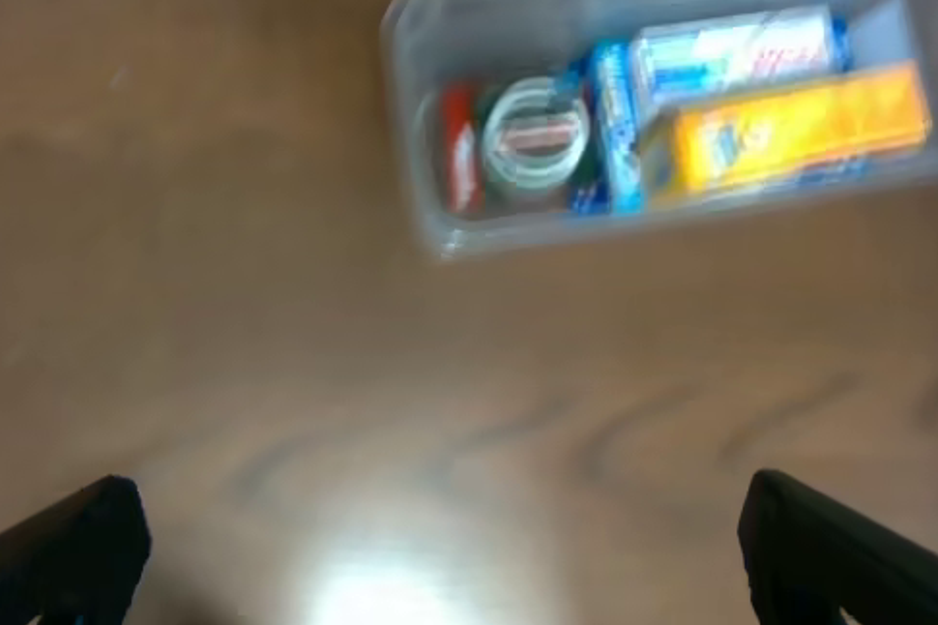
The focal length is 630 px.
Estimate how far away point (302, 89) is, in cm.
40.4
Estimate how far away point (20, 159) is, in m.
0.387
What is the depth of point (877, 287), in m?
0.419
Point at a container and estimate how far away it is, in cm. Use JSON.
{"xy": [498, 24], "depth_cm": 34.5}
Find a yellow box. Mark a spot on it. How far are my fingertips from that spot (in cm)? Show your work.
Where the fingertips would meet: at (421, 506), depth ≈ 9.5 cm
Yellow box: at (735, 144), depth ≈ 32.8 cm
Forward = object depth − fingertip depth = 32.8 − 9.5 = 23.3 cm
Right of the fingertips ≈ 16.2 cm
Down from the fingertips ≈ -10.7 cm
Straight-line distance = √(forward² + right² + down²) = √(23.3² + 16.2² + (-10.7)²) = 30.3 cm
